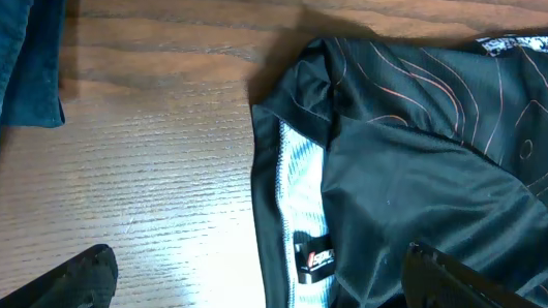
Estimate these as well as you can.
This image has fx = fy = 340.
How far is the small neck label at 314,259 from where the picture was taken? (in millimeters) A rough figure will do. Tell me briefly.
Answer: Maybe 221 mm.
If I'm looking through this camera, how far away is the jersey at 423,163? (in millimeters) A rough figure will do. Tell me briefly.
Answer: It's about 217 mm away.
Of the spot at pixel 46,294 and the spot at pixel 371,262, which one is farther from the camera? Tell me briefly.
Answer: I think the spot at pixel 371,262.
